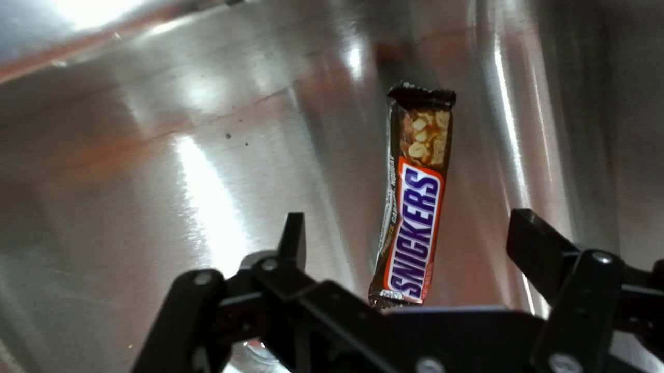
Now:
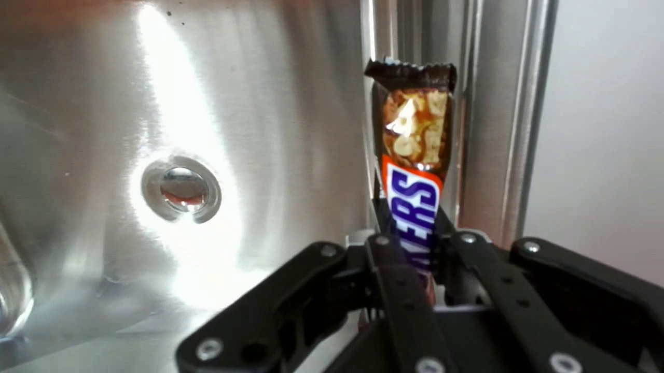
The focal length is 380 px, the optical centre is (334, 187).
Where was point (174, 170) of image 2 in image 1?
hidden
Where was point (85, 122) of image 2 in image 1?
[144, 282]
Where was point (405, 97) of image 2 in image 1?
moved
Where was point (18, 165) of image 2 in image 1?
[73, 346]
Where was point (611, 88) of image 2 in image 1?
out of view
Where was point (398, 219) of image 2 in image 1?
moved
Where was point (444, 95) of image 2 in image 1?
moved
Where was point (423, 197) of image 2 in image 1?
moved
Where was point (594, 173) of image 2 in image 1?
out of view
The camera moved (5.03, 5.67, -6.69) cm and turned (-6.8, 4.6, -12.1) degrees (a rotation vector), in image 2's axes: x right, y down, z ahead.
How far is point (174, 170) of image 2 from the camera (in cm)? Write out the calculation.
In image 1: hidden, so can't triangulate
Estimated depth: about 32.1 cm
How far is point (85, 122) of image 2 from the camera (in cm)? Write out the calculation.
In image 1: (144, 282)
Lens distortion: small
Corrected for the turn = (144, 282) rotated by (6.8, -4.6, 12.1) degrees = (96, 193)
Shift in y = 193 - 122 = 71 px
Pixels from centre = 193 - 187 = 6 px
Depth = (focal length * move down - pixels from centre * move ahead) / shift = (380 * 5.67 - 6 * (-6.69)) / 71 = (2154.6 - (-40.14)) / 71 = 2194.74 / 71 = 30.9 cm
